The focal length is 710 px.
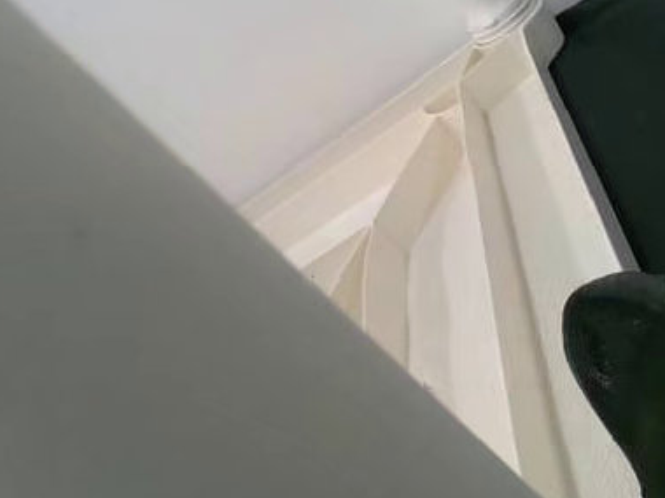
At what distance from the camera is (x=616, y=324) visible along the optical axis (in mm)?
87

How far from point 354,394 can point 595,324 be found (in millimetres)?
38

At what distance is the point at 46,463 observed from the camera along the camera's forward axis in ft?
0.176

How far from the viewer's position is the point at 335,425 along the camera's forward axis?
66 millimetres

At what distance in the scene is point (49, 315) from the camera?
5.4 cm

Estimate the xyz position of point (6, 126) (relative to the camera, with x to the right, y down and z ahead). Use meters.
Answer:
(-0.029, -0.011, 0.061)

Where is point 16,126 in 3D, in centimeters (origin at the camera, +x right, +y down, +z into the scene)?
(-2.8, -1.1, 6.2)

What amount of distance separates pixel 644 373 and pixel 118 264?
2.36 inches

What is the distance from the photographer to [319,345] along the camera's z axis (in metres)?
0.068

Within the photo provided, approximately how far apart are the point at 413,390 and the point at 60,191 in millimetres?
43

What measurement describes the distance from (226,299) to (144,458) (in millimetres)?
14

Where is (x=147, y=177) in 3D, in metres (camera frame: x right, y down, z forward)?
(-0.017, -0.007, 0.066)

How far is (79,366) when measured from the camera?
0.054 metres

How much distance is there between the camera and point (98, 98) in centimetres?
8.4

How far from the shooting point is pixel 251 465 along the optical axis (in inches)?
2.37

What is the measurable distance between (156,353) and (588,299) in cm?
6.0

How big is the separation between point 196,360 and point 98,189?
0.017 m

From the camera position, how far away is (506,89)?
0.506 meters
